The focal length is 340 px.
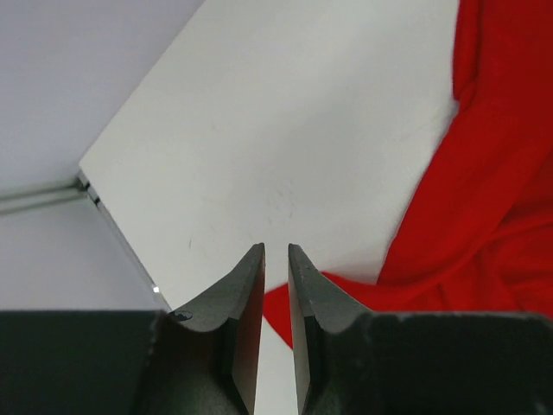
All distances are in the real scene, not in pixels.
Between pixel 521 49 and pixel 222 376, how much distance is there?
0.335 meters

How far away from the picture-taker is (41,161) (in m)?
0.470

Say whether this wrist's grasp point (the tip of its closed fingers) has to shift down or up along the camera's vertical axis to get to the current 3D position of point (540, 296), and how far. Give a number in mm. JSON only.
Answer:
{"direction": "down", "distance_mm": 58}

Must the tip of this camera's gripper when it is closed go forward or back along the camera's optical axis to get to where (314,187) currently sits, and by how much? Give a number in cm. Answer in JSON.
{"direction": "forward", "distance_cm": 22.9}

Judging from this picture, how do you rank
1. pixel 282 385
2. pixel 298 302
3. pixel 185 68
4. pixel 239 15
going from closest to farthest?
pixel 298 302, pixel 239 15, pixel 185 68, pixel 282 385

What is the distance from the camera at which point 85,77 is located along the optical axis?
0.377m

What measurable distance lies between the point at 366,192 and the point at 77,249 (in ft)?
1.504

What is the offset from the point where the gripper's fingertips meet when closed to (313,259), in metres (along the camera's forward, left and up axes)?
(0.251, -0.043, -0.038)

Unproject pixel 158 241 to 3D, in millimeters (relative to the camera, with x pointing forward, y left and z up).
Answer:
(502, 178, -43)

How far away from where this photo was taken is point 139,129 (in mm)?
467

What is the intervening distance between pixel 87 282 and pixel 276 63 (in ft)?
1.402

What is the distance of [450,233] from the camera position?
0.322 meters

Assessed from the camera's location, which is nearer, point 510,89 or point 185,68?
point 510,89

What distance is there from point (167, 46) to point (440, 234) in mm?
382

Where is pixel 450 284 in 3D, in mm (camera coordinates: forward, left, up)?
(334, -171, -71)

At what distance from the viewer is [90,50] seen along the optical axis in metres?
0.346

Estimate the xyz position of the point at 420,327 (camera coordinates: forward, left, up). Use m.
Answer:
(0.033, -0.014, -0.011)

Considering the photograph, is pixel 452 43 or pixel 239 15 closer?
pixel 452 43

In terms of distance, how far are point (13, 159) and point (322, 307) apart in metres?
0.501

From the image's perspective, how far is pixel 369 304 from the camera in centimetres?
36.7

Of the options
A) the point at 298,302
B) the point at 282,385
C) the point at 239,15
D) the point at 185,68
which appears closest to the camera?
the point at 298,302

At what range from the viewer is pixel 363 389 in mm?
34

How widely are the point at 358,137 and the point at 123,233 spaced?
0.389 m

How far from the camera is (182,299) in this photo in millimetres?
511

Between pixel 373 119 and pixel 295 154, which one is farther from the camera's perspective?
pixel 295 154

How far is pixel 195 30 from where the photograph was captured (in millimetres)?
395

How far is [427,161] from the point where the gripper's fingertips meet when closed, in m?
0.236
